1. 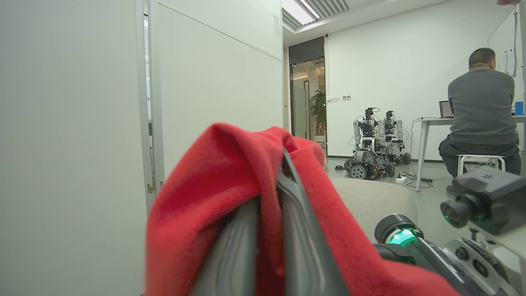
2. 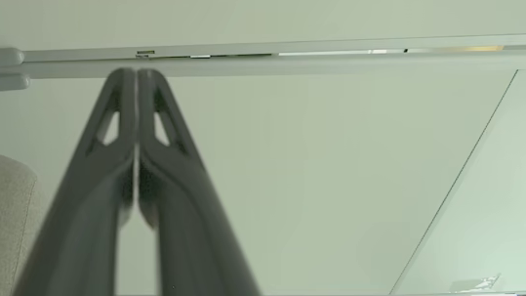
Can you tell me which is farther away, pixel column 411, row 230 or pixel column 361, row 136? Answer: Pixel column 411, row 230
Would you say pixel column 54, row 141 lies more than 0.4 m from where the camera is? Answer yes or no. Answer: Yes
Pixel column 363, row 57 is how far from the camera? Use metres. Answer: About 0.991 m
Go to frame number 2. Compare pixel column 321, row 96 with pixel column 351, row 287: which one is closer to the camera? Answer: Pixel column 321, row 96
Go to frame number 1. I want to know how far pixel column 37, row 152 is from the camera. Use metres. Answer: About 0.526 m
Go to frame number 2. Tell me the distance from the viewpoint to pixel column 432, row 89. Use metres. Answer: About 1.092 m
